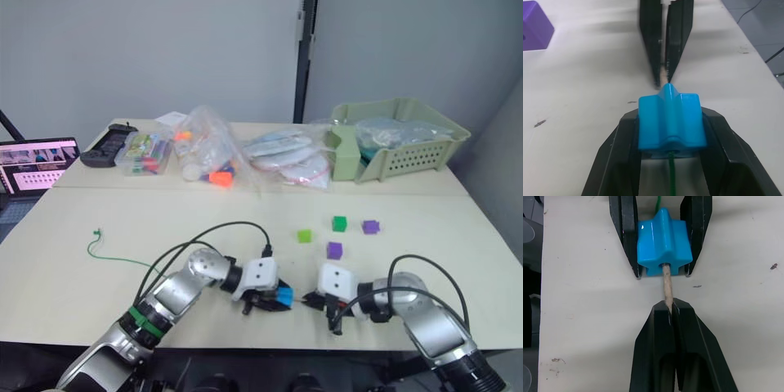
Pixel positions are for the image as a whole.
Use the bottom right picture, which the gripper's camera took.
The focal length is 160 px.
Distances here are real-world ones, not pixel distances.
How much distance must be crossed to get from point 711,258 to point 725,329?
5.2 centimetres

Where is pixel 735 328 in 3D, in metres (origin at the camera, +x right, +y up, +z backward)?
(0.052, -0.023, -0.099)

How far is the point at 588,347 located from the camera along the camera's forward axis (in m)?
0.093

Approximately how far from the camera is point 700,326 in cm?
7.0

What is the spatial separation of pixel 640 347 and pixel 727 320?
64 mm

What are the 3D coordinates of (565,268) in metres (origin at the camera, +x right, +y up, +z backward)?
(-0.061, 0.017, -0.110)

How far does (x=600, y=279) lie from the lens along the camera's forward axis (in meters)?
0.108

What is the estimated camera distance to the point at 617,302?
0.338ft

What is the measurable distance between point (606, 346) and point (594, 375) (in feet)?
0.054

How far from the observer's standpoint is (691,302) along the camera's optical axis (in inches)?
4.10

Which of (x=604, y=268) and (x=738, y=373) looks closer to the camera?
(x=738, y=373)

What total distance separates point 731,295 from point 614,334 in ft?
0.264

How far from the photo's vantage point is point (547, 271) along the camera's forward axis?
0.109 metres

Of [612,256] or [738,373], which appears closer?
[738,373]

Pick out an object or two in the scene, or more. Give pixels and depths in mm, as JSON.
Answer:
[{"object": "blue block", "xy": [663, 236], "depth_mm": 92}]

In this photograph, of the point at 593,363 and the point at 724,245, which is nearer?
the point at 593,363

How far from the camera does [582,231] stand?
12.3 cm

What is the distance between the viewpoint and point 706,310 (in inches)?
4.05
